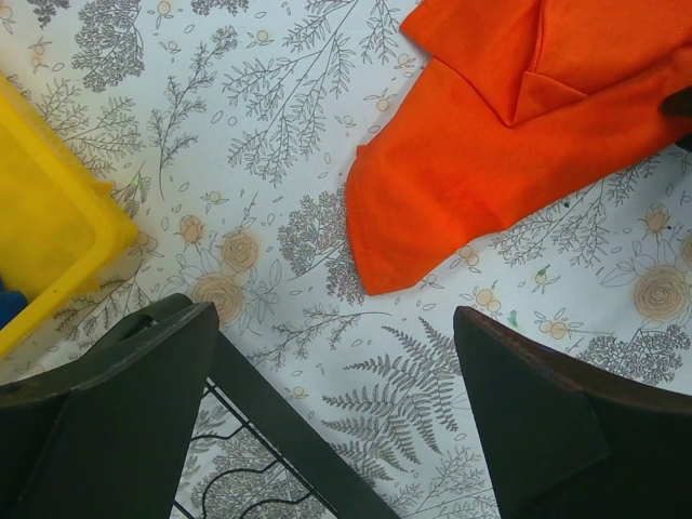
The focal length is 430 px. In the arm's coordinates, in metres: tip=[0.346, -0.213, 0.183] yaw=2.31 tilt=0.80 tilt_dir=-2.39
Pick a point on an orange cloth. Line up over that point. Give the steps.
Orange cloth: pixel (536, 96)
Where the gripper would land: (339, 270)
Error right in the picture ~ 0.124 m
Error up in the picture ~ 0.113 m
Picture right, in the arm's axes = (cos(yaw), sin(yaw)) = (cos(2.31), sin(2.31)) = (-0.674, 0.739)
Picture up, in the arm's axes = (-sin(yaw), cos(yaw)) = (-0.739, -0.674)
Move = error right * picture right + error up * picture up = 0.124 * (-0.674, 0.739) + 0.113 * (-0.739, -0.674) = (-0.167, 0.015) m
Goal = tip + move = (0.346, -0.213) + (-0.167, 0.015) = (0.179, -0.198) m
Length of the move = sqrt((-0.167)**2 + 0.015**2) = 0.168 m
Already lined up (within 0.02 m)? 0.168 >= 0.02, so no
